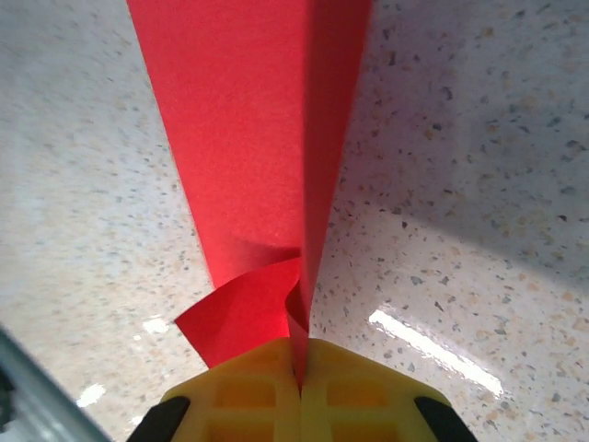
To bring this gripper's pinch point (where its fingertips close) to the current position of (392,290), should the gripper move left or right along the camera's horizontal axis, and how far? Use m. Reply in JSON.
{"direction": "right", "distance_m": 0.036}

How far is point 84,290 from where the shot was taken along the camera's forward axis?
0.246 meters

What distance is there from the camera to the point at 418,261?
0.131 m

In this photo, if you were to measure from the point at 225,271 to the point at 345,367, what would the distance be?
115 millimetres

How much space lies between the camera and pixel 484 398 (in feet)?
0.423

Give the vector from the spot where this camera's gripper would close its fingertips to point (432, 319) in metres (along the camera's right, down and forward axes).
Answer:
(0.049, 0.000, 0.040)

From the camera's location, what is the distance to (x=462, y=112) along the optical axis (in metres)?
0.115

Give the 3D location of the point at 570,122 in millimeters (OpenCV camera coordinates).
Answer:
(78, -29, 102)

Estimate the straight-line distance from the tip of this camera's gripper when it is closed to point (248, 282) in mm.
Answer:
73

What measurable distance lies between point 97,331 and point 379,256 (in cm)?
21.2

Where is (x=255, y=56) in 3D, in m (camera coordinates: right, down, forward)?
(-0.016, -0.065, 0.140)

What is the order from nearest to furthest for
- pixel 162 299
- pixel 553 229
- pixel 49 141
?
pixel 553 229 < pixel 162 299 < pixel 49 141

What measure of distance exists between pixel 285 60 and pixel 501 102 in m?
0.075

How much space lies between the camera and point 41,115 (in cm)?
22.9

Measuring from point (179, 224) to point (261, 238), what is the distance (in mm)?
52

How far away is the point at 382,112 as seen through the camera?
0.127m

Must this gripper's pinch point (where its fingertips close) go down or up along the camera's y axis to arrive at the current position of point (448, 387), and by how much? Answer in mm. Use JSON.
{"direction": "down", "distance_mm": 27}

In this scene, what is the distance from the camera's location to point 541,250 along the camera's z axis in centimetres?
11.1

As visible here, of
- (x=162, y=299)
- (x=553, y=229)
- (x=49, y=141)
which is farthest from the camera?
(x=49, y=141)

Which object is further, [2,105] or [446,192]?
[2,105]

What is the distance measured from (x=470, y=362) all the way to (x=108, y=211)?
0.204 m

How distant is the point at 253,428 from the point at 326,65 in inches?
4.55

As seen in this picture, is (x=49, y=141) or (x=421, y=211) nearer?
(x=421, y=211)

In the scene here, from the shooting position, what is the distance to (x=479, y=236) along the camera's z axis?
119 millimetres

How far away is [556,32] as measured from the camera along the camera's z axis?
0.100 m

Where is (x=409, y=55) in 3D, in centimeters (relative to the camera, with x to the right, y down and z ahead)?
(3.8, -5.6, 11.9)

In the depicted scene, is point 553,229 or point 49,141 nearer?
point 553,229
